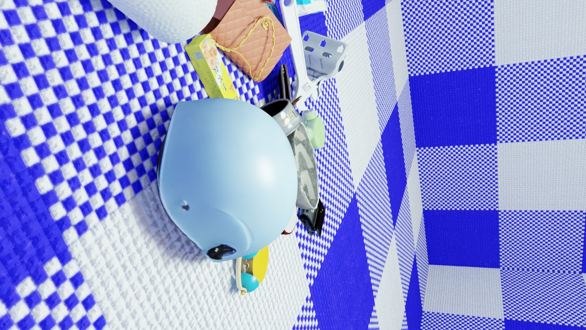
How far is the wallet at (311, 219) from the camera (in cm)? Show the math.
Edges: (319, 199), (319, 236)
Real span: about 9.3 cm
Span in the image = 236 - 199 = 37 px
Focal length: about 420 px
Depth = focal length * real span / span in the image = 420 * 9.3 / 37 = 105.6 cm
